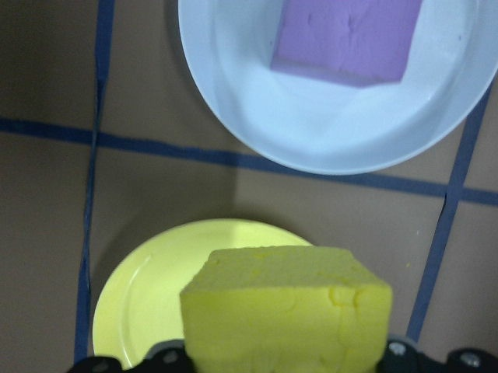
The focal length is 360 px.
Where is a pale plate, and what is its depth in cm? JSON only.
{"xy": [313, 126], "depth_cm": 23.1}
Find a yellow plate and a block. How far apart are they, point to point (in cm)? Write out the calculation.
Yellow plate: pixel (137, 316), depth ≈ 26.2 cm
Block: pixel (277, 308), depth ≈ 10.7 cm
Offset across the image ≈ 10.9 cm
Depth offset = 26.2 - 10.7 = 15.5 cm
Straight-line distance = √(offset across the image² + depth offset²) = √(10.9² + 15.5²) = 18.9 cm
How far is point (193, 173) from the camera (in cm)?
24.3
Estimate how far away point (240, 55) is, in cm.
22.3
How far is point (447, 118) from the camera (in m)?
0.219
